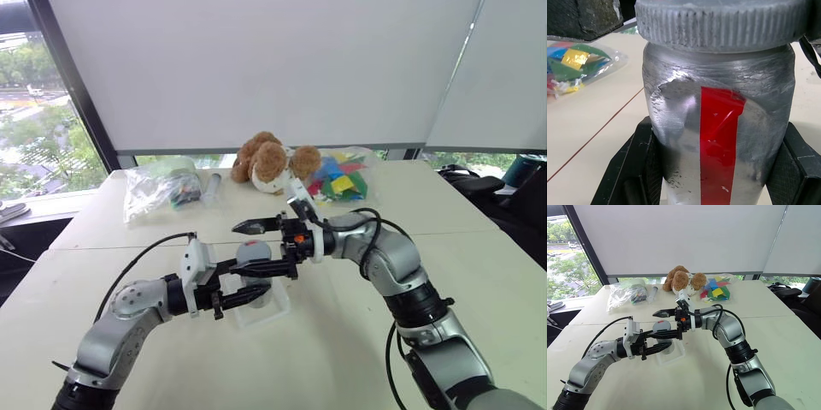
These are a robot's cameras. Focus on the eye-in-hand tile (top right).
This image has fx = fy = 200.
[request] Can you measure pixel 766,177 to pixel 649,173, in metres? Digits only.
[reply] 0.044
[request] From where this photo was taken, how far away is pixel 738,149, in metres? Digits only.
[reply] 0.060
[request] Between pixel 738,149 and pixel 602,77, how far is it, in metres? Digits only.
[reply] 0.390
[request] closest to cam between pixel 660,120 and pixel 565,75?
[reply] pixel 660,120
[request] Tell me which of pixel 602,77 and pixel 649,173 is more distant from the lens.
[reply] pixel 602,77
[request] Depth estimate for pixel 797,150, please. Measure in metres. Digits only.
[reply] 0.062
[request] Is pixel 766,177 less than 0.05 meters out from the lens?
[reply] no
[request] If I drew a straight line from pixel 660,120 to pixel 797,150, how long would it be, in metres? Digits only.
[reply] 0.046
